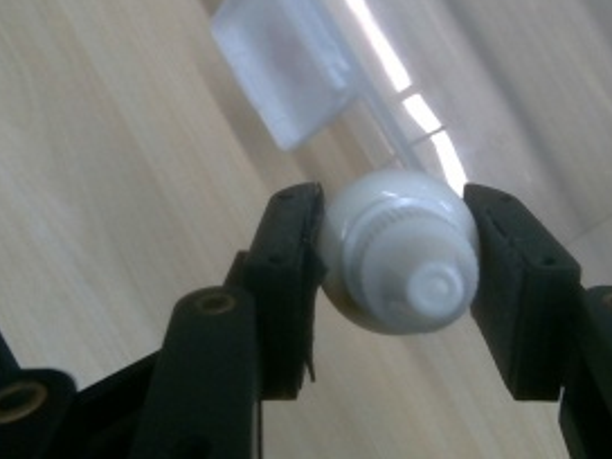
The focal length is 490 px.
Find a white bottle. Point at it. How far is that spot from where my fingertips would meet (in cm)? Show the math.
Where the fingertips would meet: pixel (382, 217), depth: about 11.2 cm
White bottle: pixel (399, 228), depth: about 7.9 cm
Ahead = object depth - fingertip depth = 7.9 - 11.2 = -3.3 cm
Right of the fingertips: about 0.0 cm
Down from the fingertips: about 0.0 cm
Distance = sqrt(ahead^2 + right^2 + down^2) = sqrt((-3.3)^2 + 0.0^2 + 0.0^2) = 3.3 cm
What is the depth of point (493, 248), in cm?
8.6
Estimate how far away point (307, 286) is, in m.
0.080
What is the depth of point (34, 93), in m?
0.264
